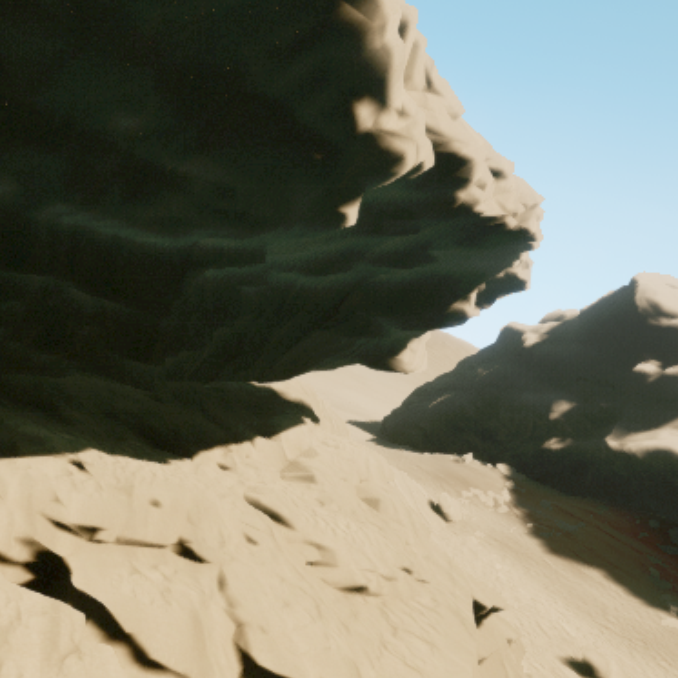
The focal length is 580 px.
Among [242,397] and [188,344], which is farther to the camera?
[242,397]

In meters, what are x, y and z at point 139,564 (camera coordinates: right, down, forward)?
(-3.11, 3.49, 8.54)

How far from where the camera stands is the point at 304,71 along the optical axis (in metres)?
6.58

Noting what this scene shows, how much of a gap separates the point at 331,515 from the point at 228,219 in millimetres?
7703

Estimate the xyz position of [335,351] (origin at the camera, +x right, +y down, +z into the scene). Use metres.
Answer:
(-0.23, 0.46, 19.83)

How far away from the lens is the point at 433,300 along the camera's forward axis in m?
17.1

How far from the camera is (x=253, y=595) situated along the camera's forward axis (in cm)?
883

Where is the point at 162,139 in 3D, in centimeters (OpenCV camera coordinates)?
(-220, -245, 702)

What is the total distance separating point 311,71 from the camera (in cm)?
659

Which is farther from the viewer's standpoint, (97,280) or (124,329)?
(124,329)

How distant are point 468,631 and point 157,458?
7.32 meters

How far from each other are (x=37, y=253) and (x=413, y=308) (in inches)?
431

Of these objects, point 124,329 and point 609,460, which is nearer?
point 124,329

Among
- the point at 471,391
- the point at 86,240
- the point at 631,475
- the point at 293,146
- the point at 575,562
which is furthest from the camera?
the point at 471,391

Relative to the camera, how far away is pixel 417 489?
120 ft

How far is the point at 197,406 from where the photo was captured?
17.1 metres

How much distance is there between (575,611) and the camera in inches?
1114

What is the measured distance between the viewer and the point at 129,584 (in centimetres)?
761

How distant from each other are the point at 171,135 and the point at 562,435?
44.6 metres

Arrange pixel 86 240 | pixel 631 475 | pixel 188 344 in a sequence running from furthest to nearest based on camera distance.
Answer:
pixel 631 475 > pixel 188 344 > pixel 86 240

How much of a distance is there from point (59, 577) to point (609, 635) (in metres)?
26.5

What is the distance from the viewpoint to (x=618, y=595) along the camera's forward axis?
30.5m

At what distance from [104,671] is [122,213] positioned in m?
6.29
